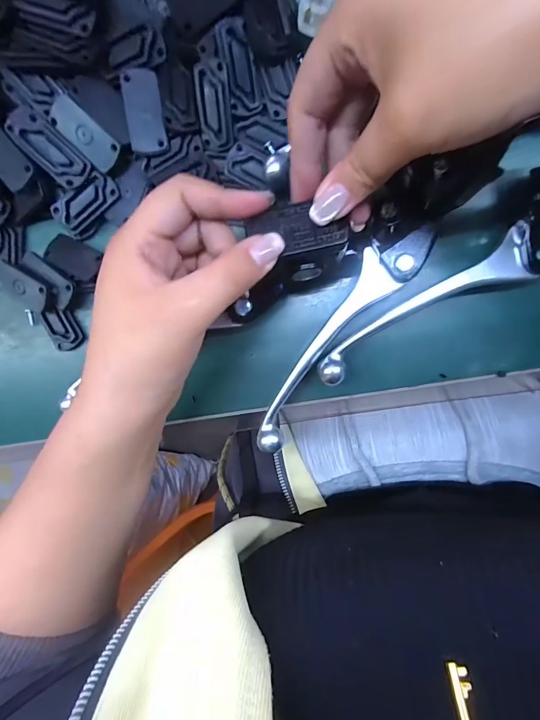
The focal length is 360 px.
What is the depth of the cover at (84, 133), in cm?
23.9
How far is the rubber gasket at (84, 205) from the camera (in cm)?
25.5
